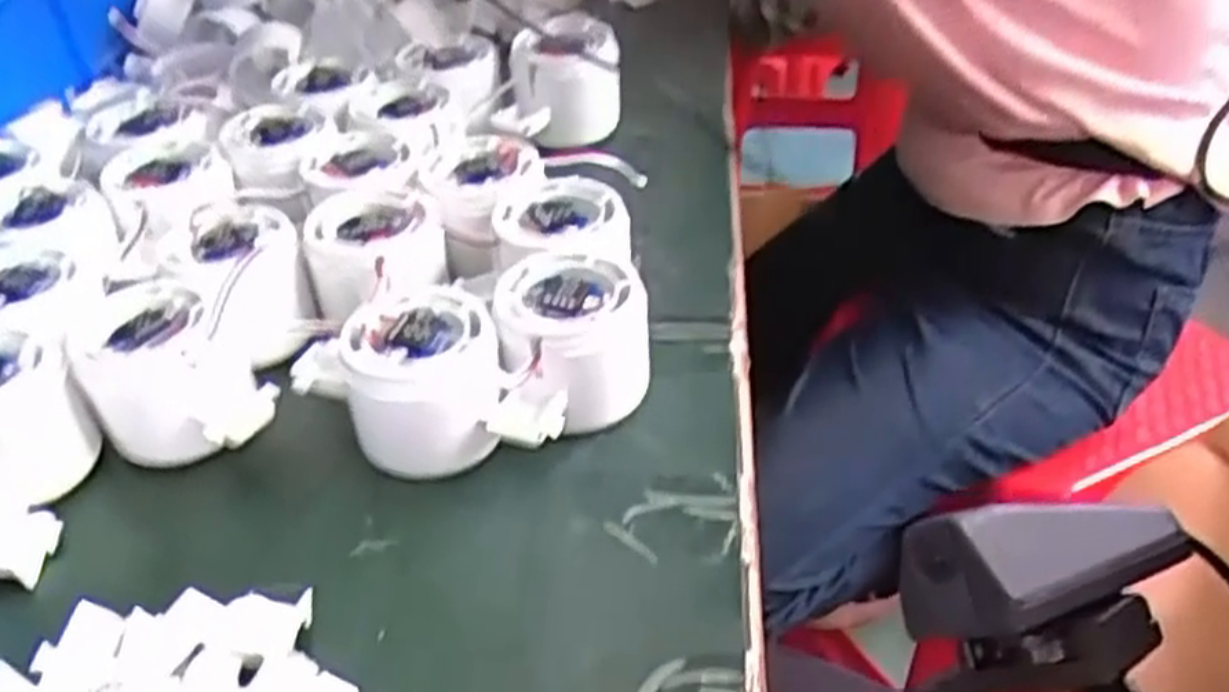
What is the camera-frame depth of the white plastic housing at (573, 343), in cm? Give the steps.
Edge pixels: (571, 252), (571, 436)
Physical span parallel to the image plane ≈ 7.0 cm
Apparent span = 436 − 252 = 184 px
Focal length ≈ 1040 px
Depth = focal length × physical span / apparent span = 1040 × 7.0 / 184 = 39.6 cm
